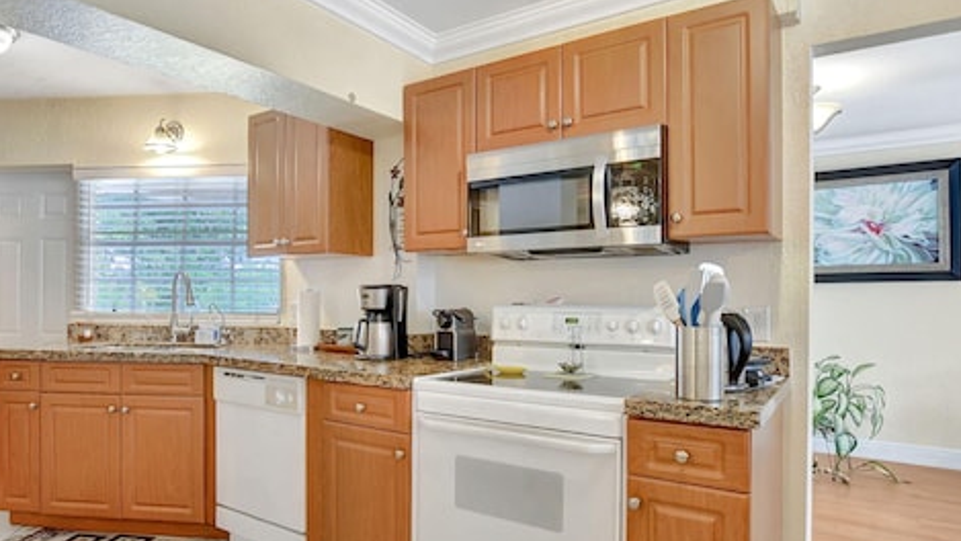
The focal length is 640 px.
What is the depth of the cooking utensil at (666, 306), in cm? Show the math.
Edges: (663, 280), (677, 326)
Actual size: about 14.0 cm
Size in the image = sqrt((677 - 663)^2 + (326 - 280)^2) = 48 px
Distance = focal length * actual size / size in the image = 640 * 14.0 / 48 = 186.7 cm
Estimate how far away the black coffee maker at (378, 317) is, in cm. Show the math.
Edges: (380, 284), (380, 359)
Actual size: about 36.5 cm
Size in the image = 359 - 284 = 75 px
Distance = focal length * actual size / size in the image = 640 * 36.5 / 75 = 311.5 cm
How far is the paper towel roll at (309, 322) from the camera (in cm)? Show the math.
Edges: (309, 288), (307, 350)
Actual size: about 35.0 cm
Size in the image = sqrt((309 - 307)^2 + (350 - 288)^2) = 62 px
Distance = focal length * actual size / size in the image = 640 * 35.0 / 62 = 361.3 cm
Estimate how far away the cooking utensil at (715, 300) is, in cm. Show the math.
Edges: (713, 275), (713, 323)
Actual size: about 13.7 cm
Size in the image = 323 - 275 = 48 px
Distance = focal length * actual size / size in the image = 640 * 13.7 / 48 = 182.7 cm
